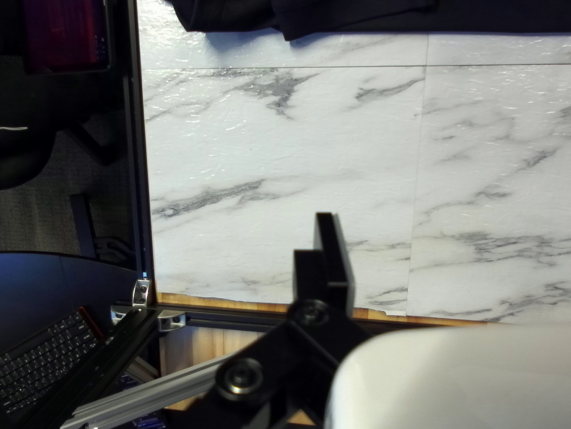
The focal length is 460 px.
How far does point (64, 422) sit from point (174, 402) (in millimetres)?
97

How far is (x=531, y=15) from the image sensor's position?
439mm

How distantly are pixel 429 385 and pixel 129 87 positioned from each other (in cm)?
52.3

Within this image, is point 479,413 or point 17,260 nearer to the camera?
point 479,413

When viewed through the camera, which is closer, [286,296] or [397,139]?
[397,139]

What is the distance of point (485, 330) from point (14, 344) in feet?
3.247

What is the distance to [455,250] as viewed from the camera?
509mm

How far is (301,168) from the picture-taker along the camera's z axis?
0.511 metres

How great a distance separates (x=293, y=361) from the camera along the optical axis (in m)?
0.100

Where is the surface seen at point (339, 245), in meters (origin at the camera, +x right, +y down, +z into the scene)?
(0.015, 0.009, 0.126)

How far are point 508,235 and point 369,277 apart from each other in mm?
153

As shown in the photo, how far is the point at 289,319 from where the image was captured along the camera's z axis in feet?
0.342

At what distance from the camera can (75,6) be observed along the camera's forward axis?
52.0 cm

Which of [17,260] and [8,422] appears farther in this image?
[8,422]

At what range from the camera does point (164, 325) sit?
1.836 ft

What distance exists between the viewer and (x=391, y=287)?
52.9 centimetres

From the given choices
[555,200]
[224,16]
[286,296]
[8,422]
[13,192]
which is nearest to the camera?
[224,16]

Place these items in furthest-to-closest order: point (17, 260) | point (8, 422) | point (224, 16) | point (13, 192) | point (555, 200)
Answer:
point (13, 192) > point (8, 422) > point (17, 260) > point (555, 200) > point (224, 16)

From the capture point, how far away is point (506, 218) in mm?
494

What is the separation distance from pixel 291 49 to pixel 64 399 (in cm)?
39.8

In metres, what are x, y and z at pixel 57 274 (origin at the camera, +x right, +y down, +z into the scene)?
(-0.410, 0.109, 0.811)

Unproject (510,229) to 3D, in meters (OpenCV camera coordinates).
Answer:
(0.240, 0.017, 0.496)

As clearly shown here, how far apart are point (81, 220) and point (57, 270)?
2.347 ft
